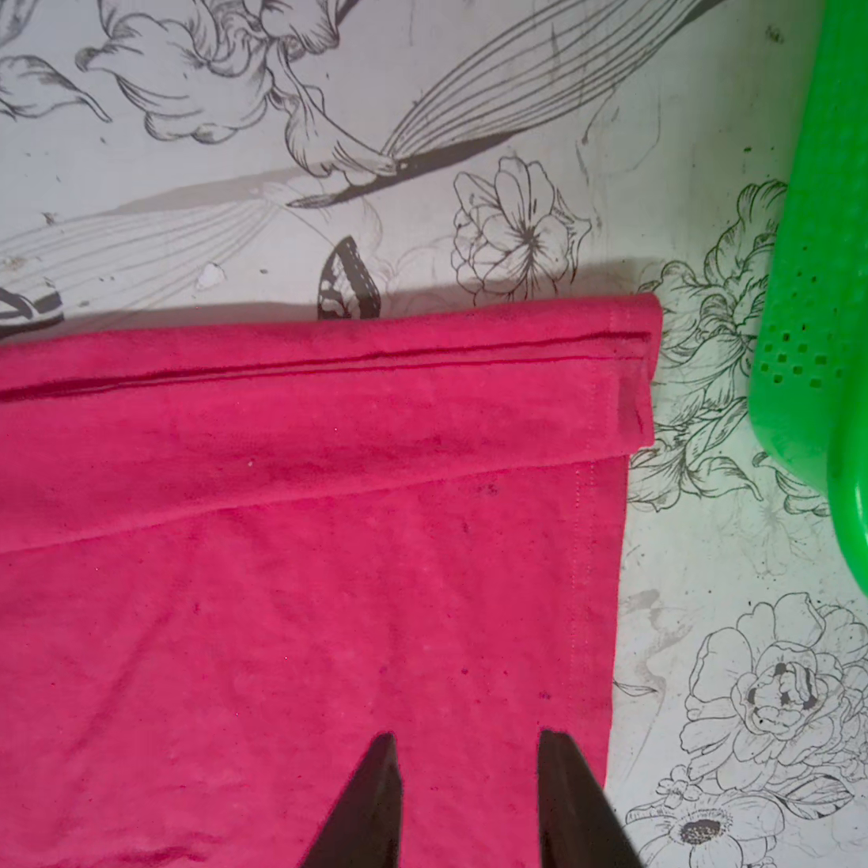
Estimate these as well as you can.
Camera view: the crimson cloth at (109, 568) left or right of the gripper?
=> Left
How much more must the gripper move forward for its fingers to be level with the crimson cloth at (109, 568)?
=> 0.104 meters
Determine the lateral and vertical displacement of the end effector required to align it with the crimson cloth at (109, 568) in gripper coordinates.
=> 0.143 meters to the left, 0.038 meters down
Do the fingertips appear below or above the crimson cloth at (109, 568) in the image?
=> Below
